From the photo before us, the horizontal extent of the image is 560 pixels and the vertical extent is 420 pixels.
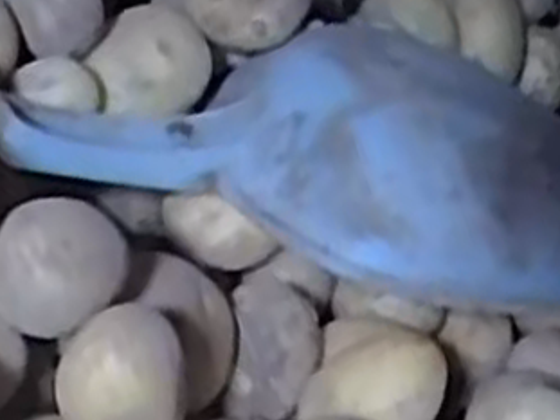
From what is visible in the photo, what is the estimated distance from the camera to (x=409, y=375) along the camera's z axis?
1.427 ft

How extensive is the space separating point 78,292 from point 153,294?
0.044m

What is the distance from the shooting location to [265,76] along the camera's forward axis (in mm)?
495

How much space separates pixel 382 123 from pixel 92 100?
0.346ft

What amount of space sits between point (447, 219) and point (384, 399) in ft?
0.219

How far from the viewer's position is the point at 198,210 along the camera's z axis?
18.34 inches

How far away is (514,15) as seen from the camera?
2.170 ft

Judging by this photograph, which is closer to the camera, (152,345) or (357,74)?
(152,345)

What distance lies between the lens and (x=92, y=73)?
474mm

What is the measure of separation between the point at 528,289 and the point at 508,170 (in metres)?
0.045

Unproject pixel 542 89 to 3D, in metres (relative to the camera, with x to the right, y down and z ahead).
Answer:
(0.139, -0.064, 0.668)

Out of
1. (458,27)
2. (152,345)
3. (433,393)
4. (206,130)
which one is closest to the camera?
(152,345)

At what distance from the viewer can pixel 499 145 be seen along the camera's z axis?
467mm

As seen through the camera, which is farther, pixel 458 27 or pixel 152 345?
pixel 458 27

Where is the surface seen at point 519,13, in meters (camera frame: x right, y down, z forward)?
(0.126, -0.103, 0.665)

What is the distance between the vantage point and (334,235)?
1.467 feet

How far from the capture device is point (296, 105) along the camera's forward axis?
0.473m

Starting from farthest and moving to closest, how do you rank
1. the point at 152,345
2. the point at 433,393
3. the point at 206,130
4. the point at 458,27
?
the point at 458,27 → the point at 206,130 → the point at 433,393 → the point at 152,345

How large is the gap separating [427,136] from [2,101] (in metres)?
0.147

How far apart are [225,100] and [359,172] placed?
8.0cm

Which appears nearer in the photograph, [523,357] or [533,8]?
[523,357]

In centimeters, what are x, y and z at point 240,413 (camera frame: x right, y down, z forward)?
(-1.4, 7.0, 44.6)

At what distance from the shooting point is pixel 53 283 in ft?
1.232
